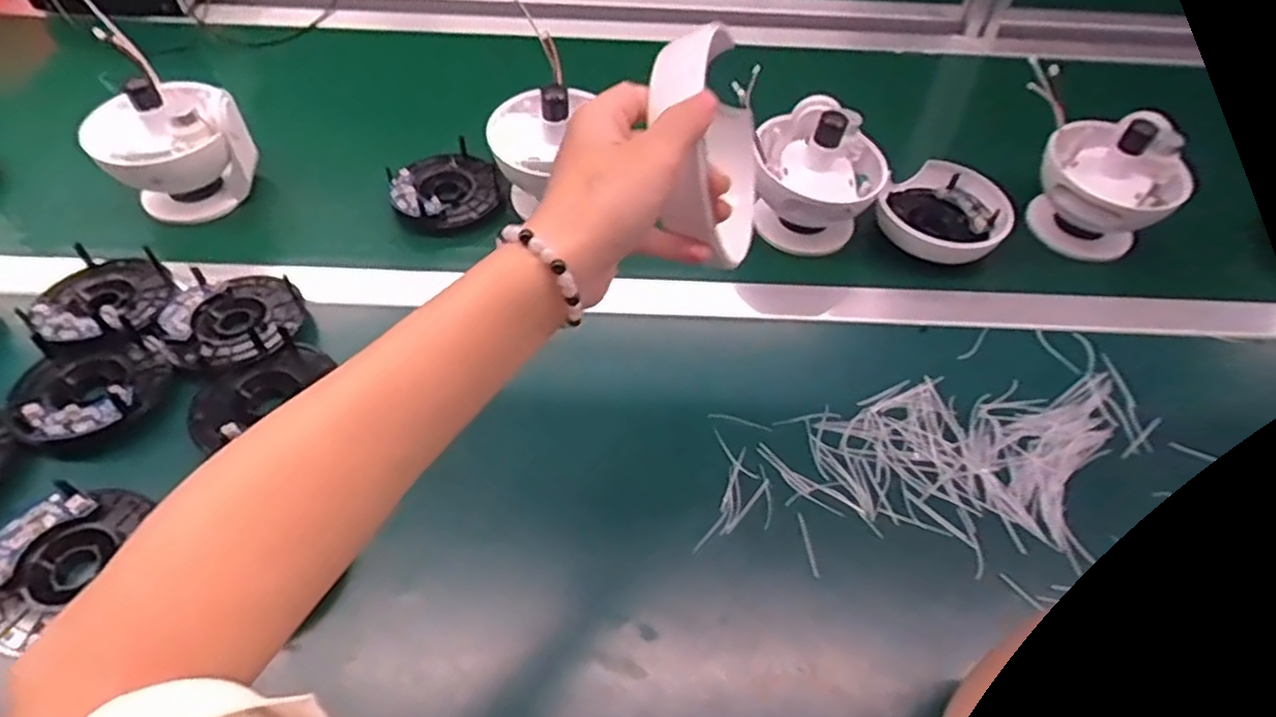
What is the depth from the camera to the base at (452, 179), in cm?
66.6
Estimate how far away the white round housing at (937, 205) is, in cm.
66.7
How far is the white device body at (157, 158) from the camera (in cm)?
63.6
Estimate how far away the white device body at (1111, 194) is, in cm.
66.9
